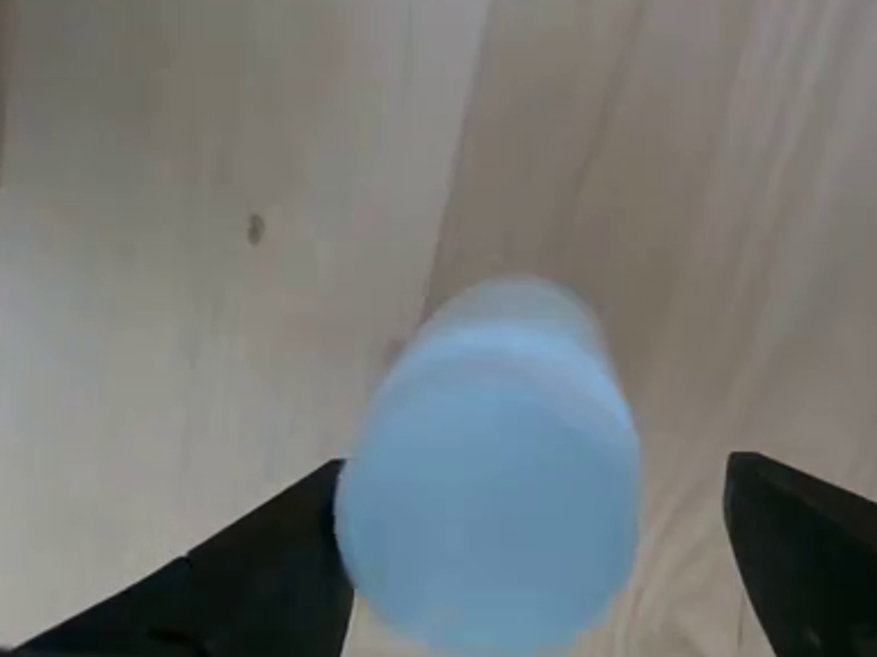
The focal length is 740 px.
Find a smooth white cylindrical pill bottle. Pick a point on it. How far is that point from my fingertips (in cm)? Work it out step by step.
Where the fingertips would meet: pixel (538, 478), depth ~ 11.0 cm
Smooth white cylindrical pill bottle: pixel (492, 473), depth ~ 8.1 cm
Forward = object depth - fingertip depth = 8.1 - 11.0 = -2.9 cm
Right of the fingertips ~ -0.8 cm
Down from the fingertips ~ -0.5 cm
Distance = sqrt(forward**2 + right**2 + down**2) = sqrt((-2.9)**2 + (-0.8)**2 + (-0.5)**2) = 3.0 cm
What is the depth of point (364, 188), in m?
0.148
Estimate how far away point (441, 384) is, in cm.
8.1
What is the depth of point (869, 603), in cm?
7.3
